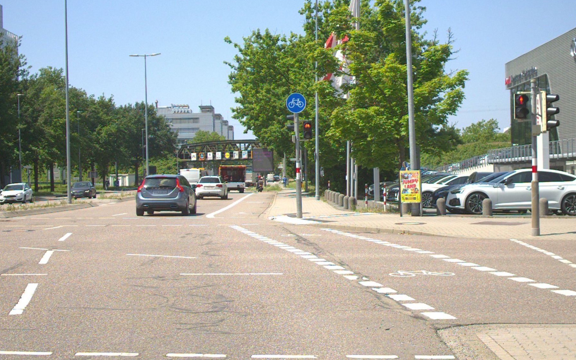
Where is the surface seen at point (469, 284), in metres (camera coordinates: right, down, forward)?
(2.28, 1.30, 13.73)

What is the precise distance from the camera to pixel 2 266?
16.3 metres

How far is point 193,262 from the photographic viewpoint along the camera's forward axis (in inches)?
668

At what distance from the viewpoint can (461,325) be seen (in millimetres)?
10210

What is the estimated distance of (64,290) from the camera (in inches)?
519

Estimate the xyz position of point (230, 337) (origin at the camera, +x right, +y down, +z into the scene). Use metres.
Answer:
(-0.50, 1.37, 9.58)

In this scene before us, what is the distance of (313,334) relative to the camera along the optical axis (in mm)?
9763

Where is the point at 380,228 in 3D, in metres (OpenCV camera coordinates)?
(2.18, 1.13, 25.78)

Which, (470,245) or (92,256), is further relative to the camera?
(470,245)

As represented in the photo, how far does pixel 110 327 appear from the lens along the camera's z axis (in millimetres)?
10160

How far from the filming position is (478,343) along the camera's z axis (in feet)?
30.2

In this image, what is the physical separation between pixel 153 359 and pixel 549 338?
3.39 metres

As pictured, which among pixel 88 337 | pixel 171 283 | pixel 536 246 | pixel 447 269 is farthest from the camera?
pixel 536 246

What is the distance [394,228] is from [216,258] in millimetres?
8480

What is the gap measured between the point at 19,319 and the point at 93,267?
5.59 metres

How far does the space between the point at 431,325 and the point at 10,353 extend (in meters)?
3.87

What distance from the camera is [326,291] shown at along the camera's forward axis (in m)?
12.8

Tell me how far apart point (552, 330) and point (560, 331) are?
8 centimetres

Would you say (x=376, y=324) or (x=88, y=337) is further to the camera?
(x=376, y=324)

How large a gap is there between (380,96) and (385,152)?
183cm

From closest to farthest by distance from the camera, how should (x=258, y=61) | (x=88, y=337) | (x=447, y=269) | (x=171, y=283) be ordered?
(x=88, y=337) → (x=171, y=283) → (x=447, y=269) → (x=258, y=61)

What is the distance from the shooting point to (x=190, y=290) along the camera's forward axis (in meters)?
13.2

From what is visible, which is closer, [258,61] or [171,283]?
[171,283]
